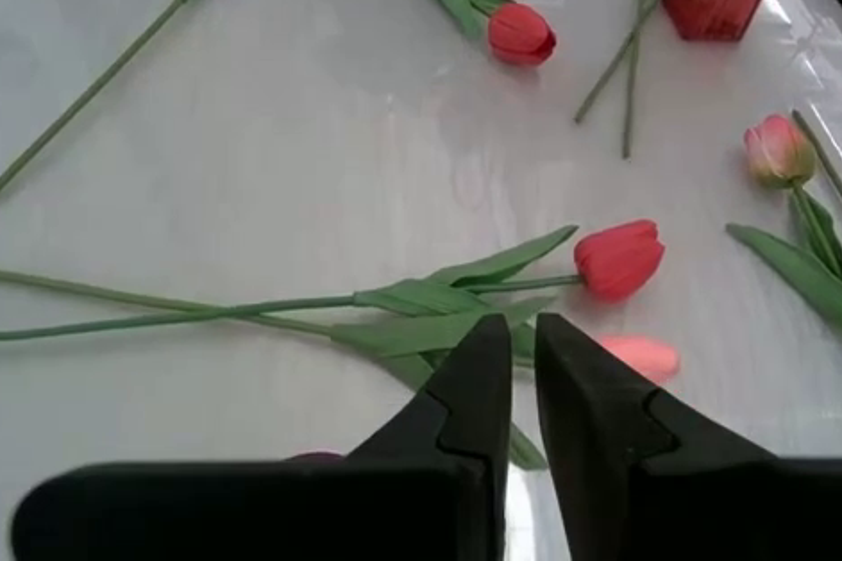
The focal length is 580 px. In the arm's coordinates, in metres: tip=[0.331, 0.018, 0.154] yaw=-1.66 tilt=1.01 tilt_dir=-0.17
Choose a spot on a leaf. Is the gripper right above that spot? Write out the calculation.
Leaf: at (823, 290)
Spot straight below the gripper: (446, 517)
Gap right in the image ≈ 0.201 m
Gap up in the image ≈ 0.116 m
Image right, in the arm's axes = (cos(yaw), sin(yaw)) = (cos(-1.66), sin(-1.66)) = (-0.089, -0.996)
Image up, in the arm's axes = (-sin(yaw), cos(yaw)) = (0.996, -0.089)
Move = gap right · image right + gap up · image up = 0.201 · (-0.089, -0.996) + 0.116 · (0.996, -0.089) = (0.098, -0.211) m
Goal = tip + move = (0.331, 0.018) + (0.098, -0.211) = (0.429, -0.193) m
Length of the move = √(0.098² + (-0.211)²) = 0.233 m
Lined up (within 0.02 m)? 0.233 ≥ 0.02, so no
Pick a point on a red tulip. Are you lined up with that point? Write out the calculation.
Red tulip: at (621, 251)
Spot straight below the gripper: (446, 517)
Gap right in the image ≈ 0.079 m
Gap up in the image ≈ 0.115 m
Image right, in the arm's axes = (cos(yaw), sin(yaw)) = (cos(-1.66), sin(-1.66)) = (-0.089, -0.996)
Image up, in the arm's axes = (-sin(yaw), cos(yaw)) = (0.996, -0.089)
Move = gap right · image right + gap up · image up = 0.079 · (-0.089, -0.996) + 0.115 · (0.996, -0.089) = (0.108, -0.089) m
Goal = tip + move = (0.331, 0.018) + (0.108, -0.089) = (0.439, -0.071) m
Length of the move = √(0.108² + (-0.089)²) = 0.140 m
Lined up (within 0.02 m)? 0.140 ≥ 0.02, so no
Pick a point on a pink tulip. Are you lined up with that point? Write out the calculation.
Pink tulip: at (778, 149)
Spot straight below the gripper: (446, 517)
Gap right in the image ≈ 0.191 m
Gap up in the image ≈ 0.202 m
Image right, in the arm's axes = (cos(yaw), sin(yaw)) = (cos(-1.66), sin(-1.66)) = (-0.089, -0.996)
Image up, in the arm's axes = (-sin(yaw), cos(yaw)) = (0.996, -0.089)
Move = gap right · image right + gap up · image up = 0.191 · (-0.089, -0.996) + 0.202 · (0.996, -0.089) = (0.184, -0.208) m
Goal = tip + move = (0.331, 0.018) + (0.184, -0.208) = (0.515, -0.190) m
Length of the move = √(0.184² + (-0.208)²) = 0.278 m
Lined up (within 0.02 m)? 0.278 ≥ 0.02, so no
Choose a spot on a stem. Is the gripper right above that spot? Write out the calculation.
Stem: at (88, 95)
Spot straight below the gripper: (446, 517)
Gap right in the image ≈ -0.217 m
Gap up in the image ≈ 0.218 m
Image right, in the arm's axes = (cos(yaw), sin(yaw)) = (cos(-1.66), sin(-1.66)) = (-0.089, -0.996)
Image up, in the arm's axes = (-sin(yaw), cos(yaw)) = (0.996, -0.089)
Move = gap right · image right + gap up · image up = -0.217 · (-0.089, -0.996) + 0.218 · (0.996, -0.089) = (0.236, 0.197) m
Goal = tip + move = (0.331, 0.018) + (0.236, 0.197) = (0.567, 0.215) m
Length of the move = √(0.236² + 0.197²) = 0.307 m
Lined up (within 0.02 m)? 0.307 ≥ 0.02, so no
